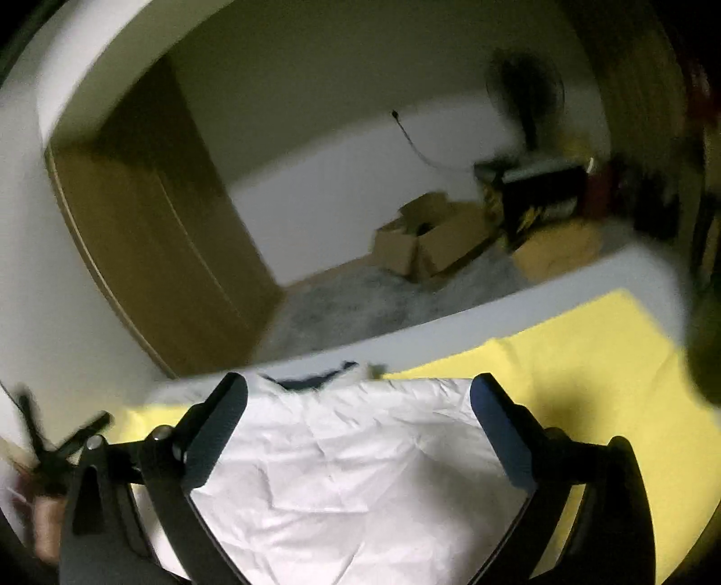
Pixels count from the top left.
Prompt: Quick check: how far is the dark fan seen at (525, 92) from the dark collar seen at (311, 380)? Tell me briefly.
Response: Approximately 1.446 m.

Prompt: The white garment seen at (361, 464) and the spot at pixel (441, 315): distance? Tell me briefly.
Response: Roughly 0.873 m in a straight line.

Prompt: How far is the spot at pixel (430, 368) from me, looking through this camera? Tell me briefly.
Response: Around 0.404 m.

Prompt: Need depth of the dark collar seen at (311, 380) from the camera. Tell me briefly.
Response: Approximately 0.456 m.

Prompt: Tell me the distance from the camera to the white garment seen at (361, 464). Tell me briefly.
Response: Roughly 0.286 m.

Prompt: How far away from the viewer does the dark fan seen at (525, 92) sit? Tell me briefly.
Response: Close to 0.844 m.

Prompt: For the spot at pixel (568, 316) and the spot at pixel (436, 179), which is farther from the camera? Tell me briefly.
Response: The spot at pixel (436, 179), by depth.

